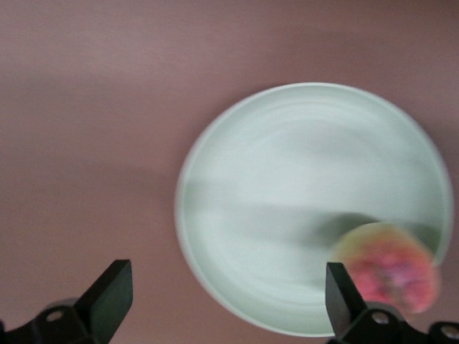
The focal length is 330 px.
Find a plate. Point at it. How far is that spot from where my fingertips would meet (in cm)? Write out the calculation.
Where the fingertips would meet: at (231, 269), depth ≈ 16.4 cm
Plate: at (305, 163), depth ≈ 29.4 cm
Forward = object depth - fingertip depth = 29.4 - 16.4 = 13.0 cm
Right of the fingertips ≈ 5.7 cm
Down from the fingertips ≈ -4.8 cm
Straight-line distance = √(forward² + right² + down²) = √(13.0² + 5.7² + (-4.8)²) = 15.0 cm
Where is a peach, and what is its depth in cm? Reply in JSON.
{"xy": [390, 266], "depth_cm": 24.2}
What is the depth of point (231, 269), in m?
0.314
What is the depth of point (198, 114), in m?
0.299
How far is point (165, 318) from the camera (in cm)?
33.9
